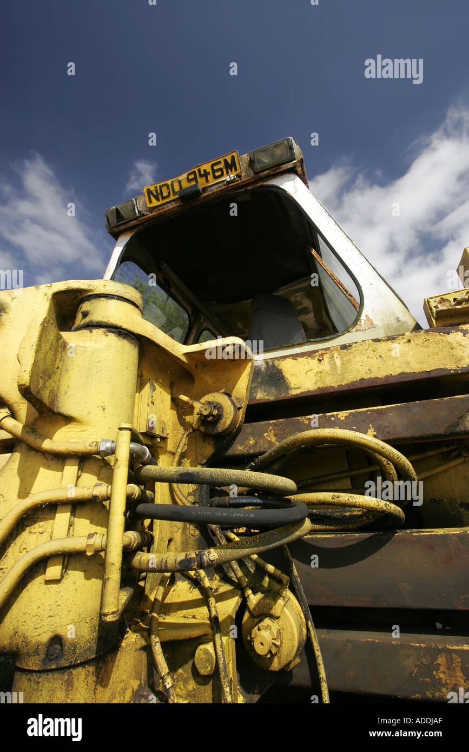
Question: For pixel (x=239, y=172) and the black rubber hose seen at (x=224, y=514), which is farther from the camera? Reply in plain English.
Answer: Looking at pixel (x=239, y=172) and the black rubber hose seen at (x=224, y=514), the one further back is pixel (x=239, y=172).

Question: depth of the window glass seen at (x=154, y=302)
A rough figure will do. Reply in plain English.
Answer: Along the camera's viewing axis, the window glass seen at (x=154, y=302) is 109 inches out.

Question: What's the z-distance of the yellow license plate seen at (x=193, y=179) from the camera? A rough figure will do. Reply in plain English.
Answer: The estimated depth of the yellow license plate seen at (x=193, y=179) from the camera is 77 inches.

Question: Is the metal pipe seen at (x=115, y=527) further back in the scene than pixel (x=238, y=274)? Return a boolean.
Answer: False

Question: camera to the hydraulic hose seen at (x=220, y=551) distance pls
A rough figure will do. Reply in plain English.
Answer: The distance from the camera to the hydraulic hose seen at (x=220, y=551) comes out to 41 inches.

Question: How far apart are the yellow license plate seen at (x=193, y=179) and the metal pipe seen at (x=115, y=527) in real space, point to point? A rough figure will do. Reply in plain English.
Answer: The distance separating the yellow license plate seen at (x=193, y=179) and the metal pipe seen at (x=115, y=527) is roughly 63 inches.

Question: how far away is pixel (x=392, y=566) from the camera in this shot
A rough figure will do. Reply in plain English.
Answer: Pixel (x=392, y=566) appears at a camera distance of 46 inches.

